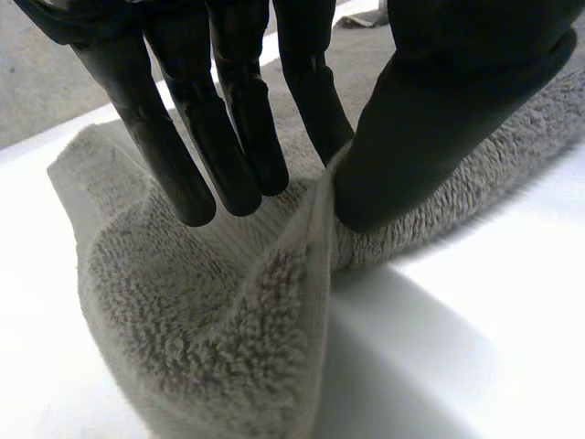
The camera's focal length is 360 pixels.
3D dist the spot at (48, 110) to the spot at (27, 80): 5.1 cm
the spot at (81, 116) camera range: 63.9 cm
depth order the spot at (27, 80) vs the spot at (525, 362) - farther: The spot at (27, 80)
